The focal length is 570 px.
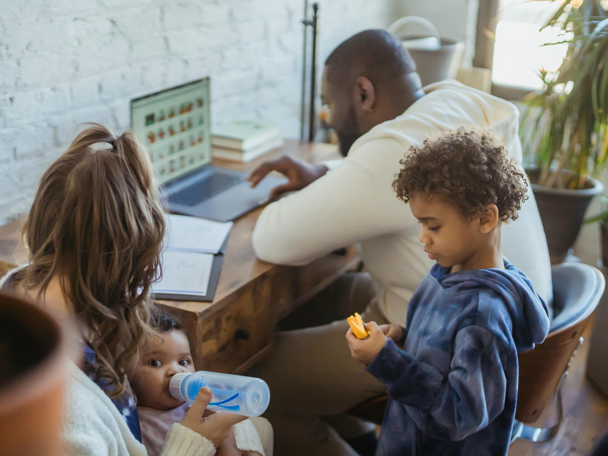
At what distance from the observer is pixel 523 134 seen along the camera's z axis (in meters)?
2.42

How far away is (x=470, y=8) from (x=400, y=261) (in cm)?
220

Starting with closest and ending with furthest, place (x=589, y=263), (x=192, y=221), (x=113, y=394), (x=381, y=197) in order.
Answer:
(x=113, y=394) → (x=381, y=197) → (x=192, y=221) → (x=589, y=263)

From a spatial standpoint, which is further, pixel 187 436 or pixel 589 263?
pixel 589 263

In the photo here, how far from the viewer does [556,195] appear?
2307 mm

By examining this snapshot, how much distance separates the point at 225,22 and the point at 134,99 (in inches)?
28.8

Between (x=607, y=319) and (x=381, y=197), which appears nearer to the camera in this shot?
(x=381, y=197)

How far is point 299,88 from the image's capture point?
2592 mm

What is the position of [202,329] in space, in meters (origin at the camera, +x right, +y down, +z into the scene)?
(-0.20, 0.20, 1.11)

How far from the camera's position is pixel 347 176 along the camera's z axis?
1.22 m

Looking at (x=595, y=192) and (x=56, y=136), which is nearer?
(x=56, y=136)

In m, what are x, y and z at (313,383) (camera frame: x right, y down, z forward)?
(0.02, 0.37, 1.35)

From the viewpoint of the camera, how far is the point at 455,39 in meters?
2.83

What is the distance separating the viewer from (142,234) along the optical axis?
84 centimetres

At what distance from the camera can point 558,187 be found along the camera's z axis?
7.82ft

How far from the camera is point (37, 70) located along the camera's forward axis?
1417 mm

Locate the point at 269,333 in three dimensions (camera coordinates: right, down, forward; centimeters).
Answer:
(-8, 26, 138)

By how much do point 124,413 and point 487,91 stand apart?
273 centimetres

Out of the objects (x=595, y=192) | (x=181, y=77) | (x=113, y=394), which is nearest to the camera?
(x=113, y=394)

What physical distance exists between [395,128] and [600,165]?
140cm

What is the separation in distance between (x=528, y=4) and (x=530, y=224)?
1957 mm

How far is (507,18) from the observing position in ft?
9.64

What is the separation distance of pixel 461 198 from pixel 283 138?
1470 millimetres
